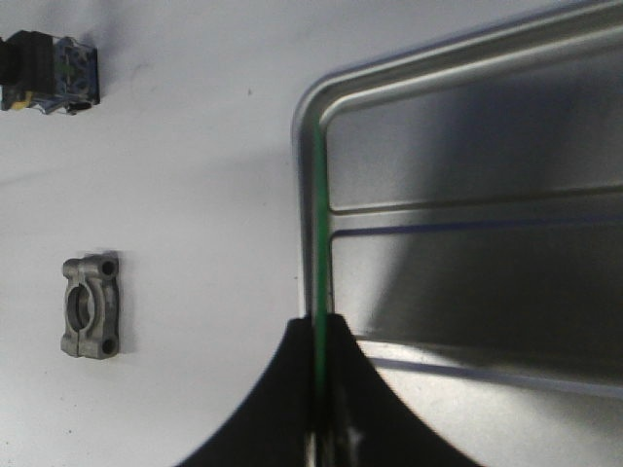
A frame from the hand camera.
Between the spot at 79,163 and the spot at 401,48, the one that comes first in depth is the spot at 401,48.
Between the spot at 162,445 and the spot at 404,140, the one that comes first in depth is the spot at 404,140.
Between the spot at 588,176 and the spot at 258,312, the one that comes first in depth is the spot at 588,176.
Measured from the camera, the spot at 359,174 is 16.8 cm away.
